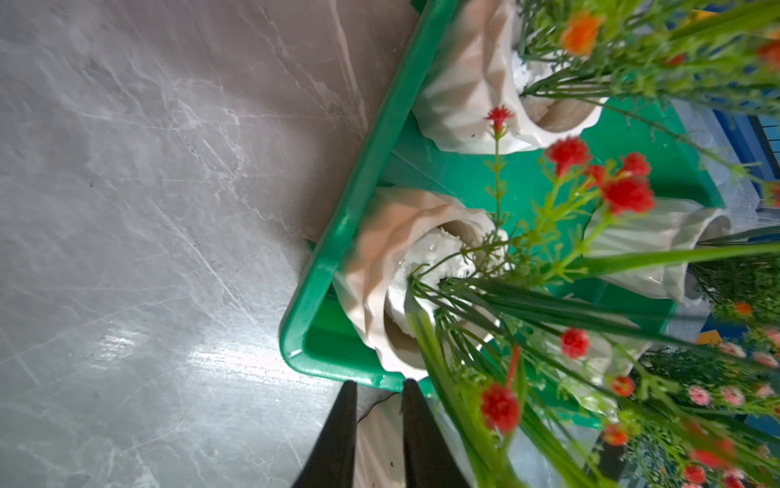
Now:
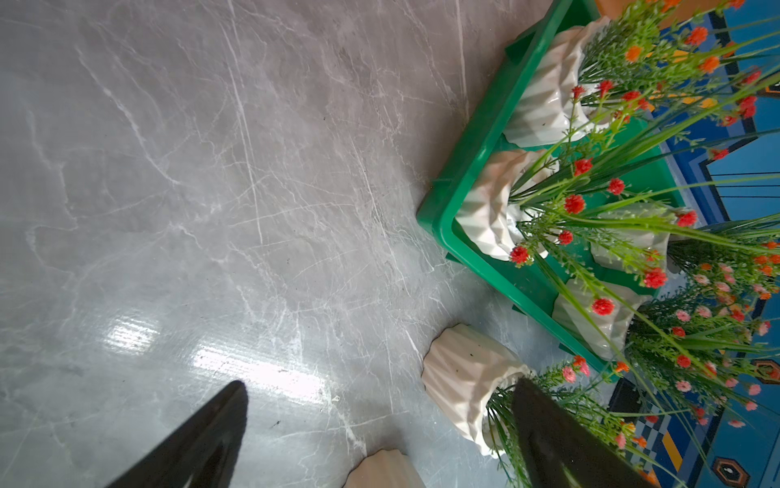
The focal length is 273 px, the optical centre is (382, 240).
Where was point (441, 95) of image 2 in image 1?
[311, 100]
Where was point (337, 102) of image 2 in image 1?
[108, 153]
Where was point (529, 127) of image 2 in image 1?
[454, 137]
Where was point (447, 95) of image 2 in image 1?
[321, 98]
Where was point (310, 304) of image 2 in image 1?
[155, 435]
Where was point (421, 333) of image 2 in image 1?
hidden
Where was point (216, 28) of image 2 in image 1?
out of view
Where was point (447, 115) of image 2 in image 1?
[327, 130]
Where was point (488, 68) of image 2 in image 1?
[391, 39]
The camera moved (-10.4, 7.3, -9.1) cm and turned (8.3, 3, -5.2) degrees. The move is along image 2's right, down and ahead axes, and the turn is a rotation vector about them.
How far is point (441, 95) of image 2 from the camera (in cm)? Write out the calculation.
In image 1: (311, 100)
Lens distortion: small, but non-square pixels can throw off triangulation
Estimated depth ≈ 26.5 cm
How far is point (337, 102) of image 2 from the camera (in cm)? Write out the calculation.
In image 1: (108, 153)
Lens distortion: small, but non-square pixels can throw off triangulation
Estimated depth ≈ 22.6 cm
